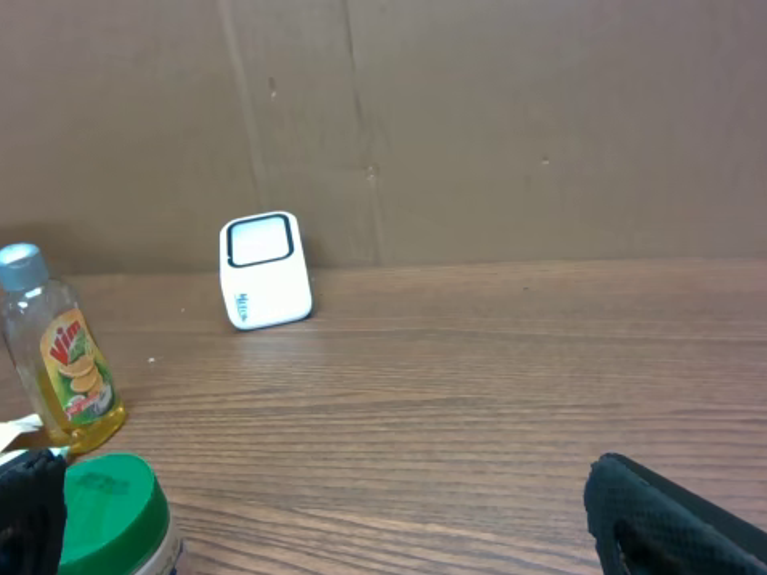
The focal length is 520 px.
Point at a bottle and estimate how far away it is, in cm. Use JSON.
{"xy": [60, 362], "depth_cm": 38.1}
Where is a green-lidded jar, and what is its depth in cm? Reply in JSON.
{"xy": [121, 545], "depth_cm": 22.5}
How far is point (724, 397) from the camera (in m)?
0.356
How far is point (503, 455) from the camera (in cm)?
34.1
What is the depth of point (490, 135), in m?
0.550
